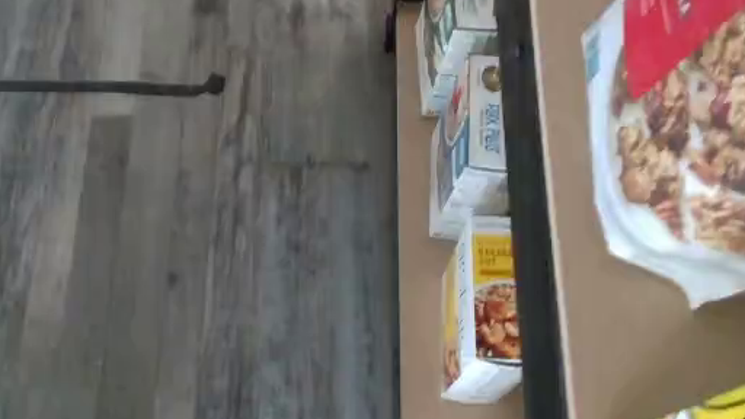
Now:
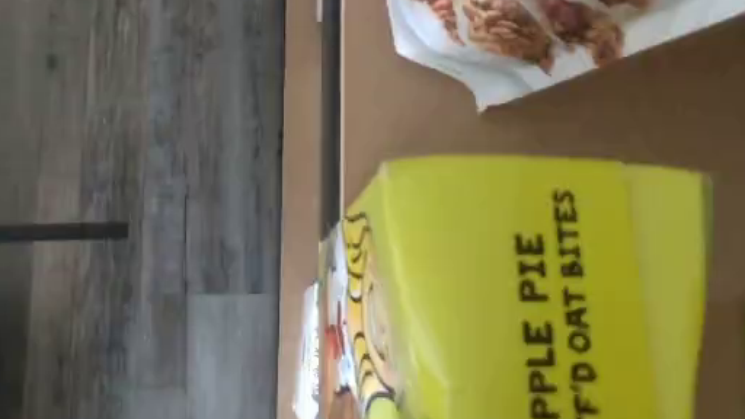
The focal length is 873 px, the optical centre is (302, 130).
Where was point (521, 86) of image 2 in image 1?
[743, 280]
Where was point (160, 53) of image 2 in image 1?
[275, 269]
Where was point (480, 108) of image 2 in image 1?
[694, 305]
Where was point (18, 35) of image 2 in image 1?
[141, 253]
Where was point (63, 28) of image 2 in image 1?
[184, 246]
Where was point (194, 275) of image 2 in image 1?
out of view
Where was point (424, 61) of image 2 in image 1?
[637, 261]
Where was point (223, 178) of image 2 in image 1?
[338, 396]
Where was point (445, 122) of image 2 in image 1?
[663, 319]
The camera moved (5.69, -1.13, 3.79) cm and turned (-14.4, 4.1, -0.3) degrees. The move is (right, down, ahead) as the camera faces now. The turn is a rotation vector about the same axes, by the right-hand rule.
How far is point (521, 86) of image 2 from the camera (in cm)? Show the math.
In image 1: (743, 280)
Lens distortion: small
With the camera's turn undone = (743, 280) rotated by (14.4, -4.1, 0.3) degrees = (662, 60)
Shift in x = 662 - 521 = 141 px
Pixels from centre = 662 - 302 = 360 px
Depth = (focal length * move right - pixels from centre * move ahead) / shift = (873 * 5.69 - 360 * 3.79) / 141 = (4967.37 - 1364.4) / 141 = 3602.97 / 141 = 25.6 cm
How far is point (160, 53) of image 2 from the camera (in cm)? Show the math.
In image 1: (275, 269)
Lens distortion: small
With the camera's turn undone = (275, 269) rotated by (14.4, -4.1, 0.3) degrees = (212, 48)
Shift in x = 212 - 160 = 52 px
Pixels from centre = 212 - 302 = -90 px
Depth = (focal length * move right - pixels from centre * move ahead) / shift = (873 * 5.69 - (-90) * 3.79) / 52 = (4967.37 - (-341.1)) / 52 = 5308.47 / 52 = 102.1 cm
